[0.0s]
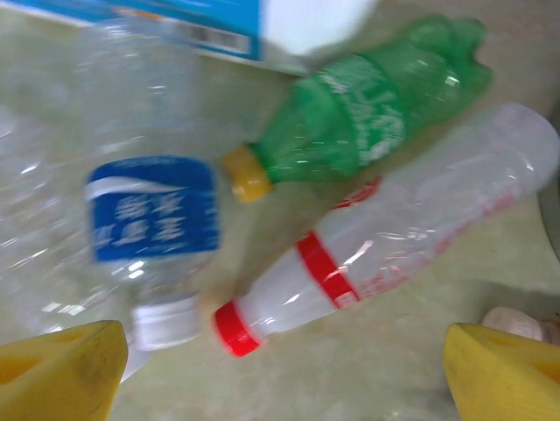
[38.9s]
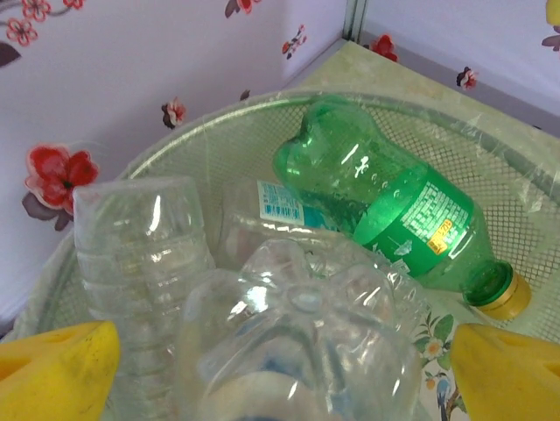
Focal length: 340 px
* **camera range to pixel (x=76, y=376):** 7.6 centimeters
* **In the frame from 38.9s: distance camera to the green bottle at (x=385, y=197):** 17.4 centimeters
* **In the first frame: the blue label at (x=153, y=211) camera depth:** 15.4 centimeters
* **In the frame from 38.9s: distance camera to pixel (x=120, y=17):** 33.0 centimeters
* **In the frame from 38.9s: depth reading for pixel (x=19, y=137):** 31.6 centimeters
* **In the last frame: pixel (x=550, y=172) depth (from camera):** 17.2 centimeters
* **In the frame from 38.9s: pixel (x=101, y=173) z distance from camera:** 41.4 centimeters
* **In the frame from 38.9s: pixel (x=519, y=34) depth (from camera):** 54.3 centimeters
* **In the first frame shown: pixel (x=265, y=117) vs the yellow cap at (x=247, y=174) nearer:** the yellow cap at (x=247, y=174)
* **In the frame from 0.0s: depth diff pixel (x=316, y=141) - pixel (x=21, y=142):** -3.2 centimeters
